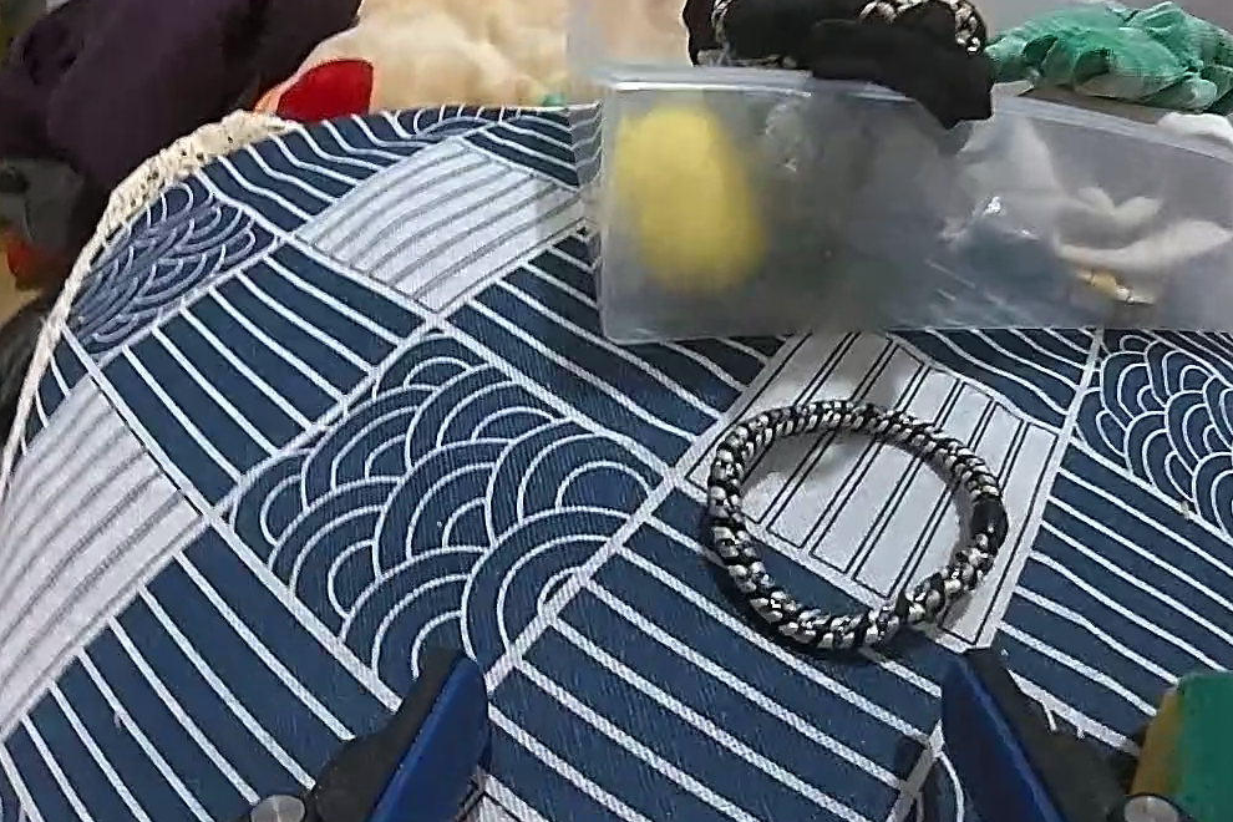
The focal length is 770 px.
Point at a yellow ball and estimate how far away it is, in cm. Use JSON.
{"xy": [685, 201], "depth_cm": 15.8}
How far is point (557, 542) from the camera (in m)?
0.151
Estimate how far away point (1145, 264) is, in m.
0.200
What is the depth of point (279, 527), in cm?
14.2
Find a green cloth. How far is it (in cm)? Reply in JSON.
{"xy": [1162, 55], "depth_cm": 18.2}
